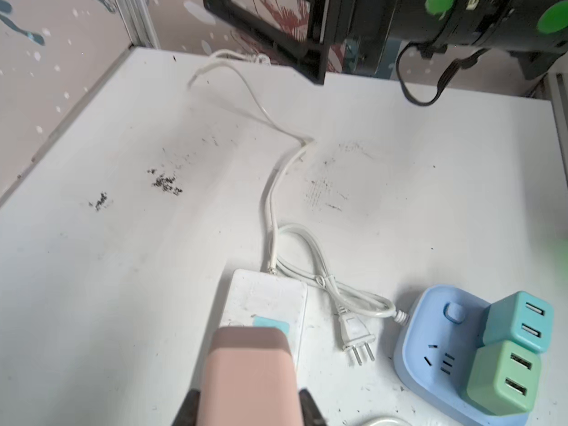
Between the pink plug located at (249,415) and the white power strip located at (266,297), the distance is 0.24 m.
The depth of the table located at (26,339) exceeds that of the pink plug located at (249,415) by 0.23 m.
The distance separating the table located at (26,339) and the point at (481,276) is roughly 0.50 m.
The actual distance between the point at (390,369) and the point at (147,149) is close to 0.41 m.
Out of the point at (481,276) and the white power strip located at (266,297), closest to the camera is the white power strip located at (266,297).
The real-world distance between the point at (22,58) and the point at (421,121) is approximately 0.60 m.
